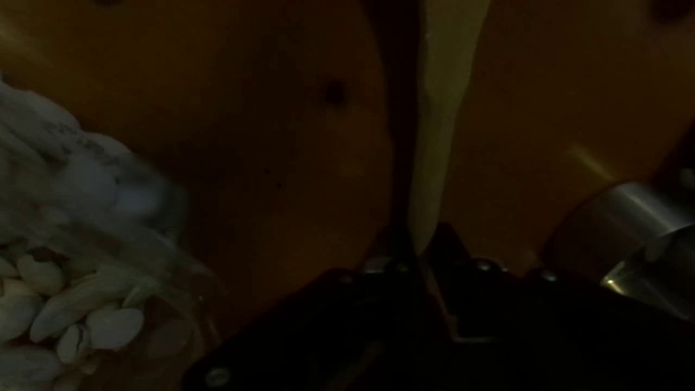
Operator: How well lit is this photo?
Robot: Poorly; it's very dark.
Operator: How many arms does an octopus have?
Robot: An octopus has eight arms.
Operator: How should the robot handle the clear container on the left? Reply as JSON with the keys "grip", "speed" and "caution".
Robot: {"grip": "gentle but secure", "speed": "slow", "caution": "keep it upright so the contents don't spill"}
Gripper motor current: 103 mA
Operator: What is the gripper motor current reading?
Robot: 103 mA
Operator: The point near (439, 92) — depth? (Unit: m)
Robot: 0.126
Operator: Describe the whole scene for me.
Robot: A dark gripper reaches over an orange-brown surface, with a long, pale wooden stick-like object at its tip. On the left is a clear container full of pale shelled pieces that look like pistachios, and on the right is a shiny, round metal object.
